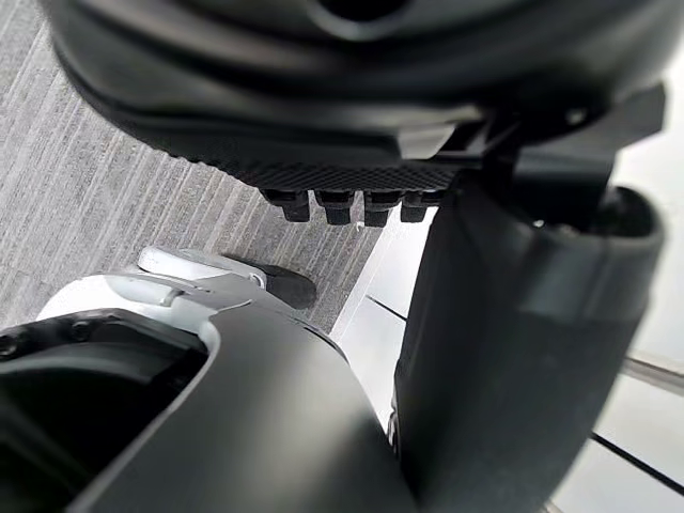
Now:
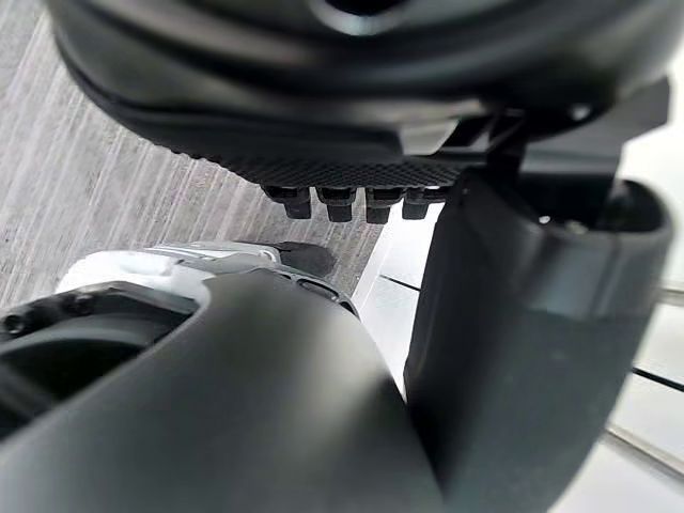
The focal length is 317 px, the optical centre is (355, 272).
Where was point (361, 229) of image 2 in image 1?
[352, 246]
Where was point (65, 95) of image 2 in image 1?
[61, 103]
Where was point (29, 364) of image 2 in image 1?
on the gripper
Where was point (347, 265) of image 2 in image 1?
[336, 282]
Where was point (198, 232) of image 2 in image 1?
[186, 242]
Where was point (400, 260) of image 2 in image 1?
[387, 282]
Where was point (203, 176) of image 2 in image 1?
[194, 188]
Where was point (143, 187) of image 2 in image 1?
[133, 196]
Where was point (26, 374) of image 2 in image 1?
on the gripper
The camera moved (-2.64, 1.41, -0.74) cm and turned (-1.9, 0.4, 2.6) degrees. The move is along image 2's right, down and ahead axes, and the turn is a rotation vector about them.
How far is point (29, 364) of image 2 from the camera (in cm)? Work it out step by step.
Match in image 1: it moves with the camera, so can't triangulate
Depth by eye ≈ 8.1 cm
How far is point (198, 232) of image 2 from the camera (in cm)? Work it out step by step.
Match in image 1: (186, 242)
Lens distortion: small
Without the rotation = (186, 242) rotated by (1.9, -0.4, -2.6) degrees = (181, 239)
Shift in x = 181 - 198 = -17 px
Pixels from centre = 181 - 355 = -174 px
Depth = (focal length × move right - pixels from centre × move ahead) / shift = (317 × (-2.64) - (-174) × (-0.74)) / (-17) = (-836.88 - 128.76) / (-17) = -965.64 / (-17) = 56.8 cm
